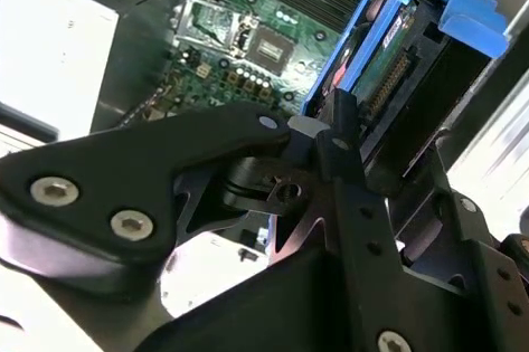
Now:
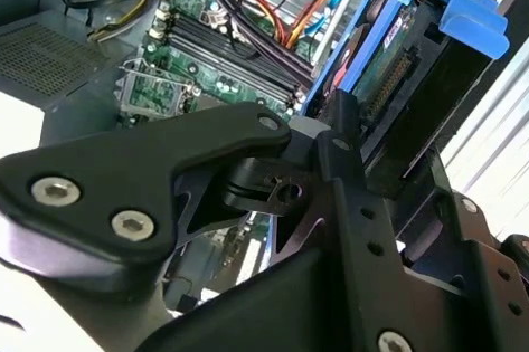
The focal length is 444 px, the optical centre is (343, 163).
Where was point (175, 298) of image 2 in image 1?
[235, 232]
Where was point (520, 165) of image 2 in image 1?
out of view
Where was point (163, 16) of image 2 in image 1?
out of view
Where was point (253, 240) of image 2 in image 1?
hidden
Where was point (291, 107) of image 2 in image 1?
hidden
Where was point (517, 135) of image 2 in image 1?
out of view
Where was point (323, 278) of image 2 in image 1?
on the gripper
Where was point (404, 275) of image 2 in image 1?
on the gripper
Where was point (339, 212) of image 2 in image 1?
on the gripper
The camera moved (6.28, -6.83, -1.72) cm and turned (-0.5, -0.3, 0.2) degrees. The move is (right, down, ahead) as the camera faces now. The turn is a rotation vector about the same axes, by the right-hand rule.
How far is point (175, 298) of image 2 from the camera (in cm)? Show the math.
Same point in image 1: (235, 232)
Lens distortion: small
Corrected for the turn = (235, 232) rotated by (0.5, 0.3, -0.2) degrees = (238, 228)
Parallax in y = 228 − 298 = -70 px
Pixels from centre = 228 − 163 = 65 px
Depth = (focal length × move down − pixels from centre × move ahead) / parallax = (444 × (-6.83) − 65 × (-1.72)) / (-70) = (-3032.52 − (-111.8)) / (-70) = -2920.72 / (-70) = 41.7 cm
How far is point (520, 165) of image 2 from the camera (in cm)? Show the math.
Same point in image 1: out of view, so can't triangulate
Estimated depth ≈ 50.0 cm
